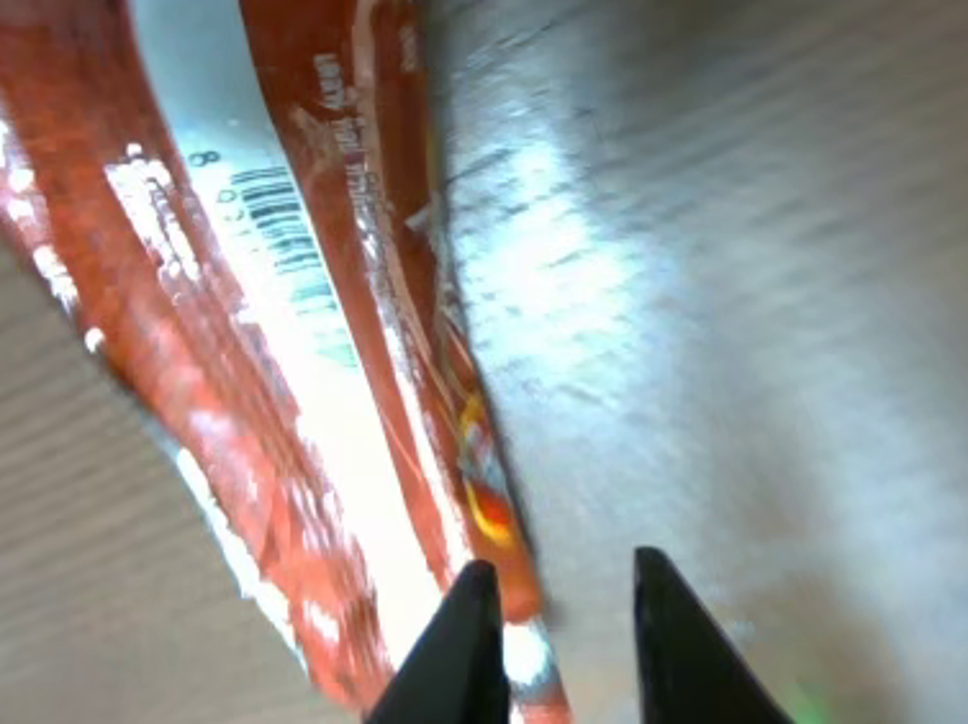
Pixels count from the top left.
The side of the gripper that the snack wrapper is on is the left.
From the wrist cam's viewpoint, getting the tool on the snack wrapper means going up.
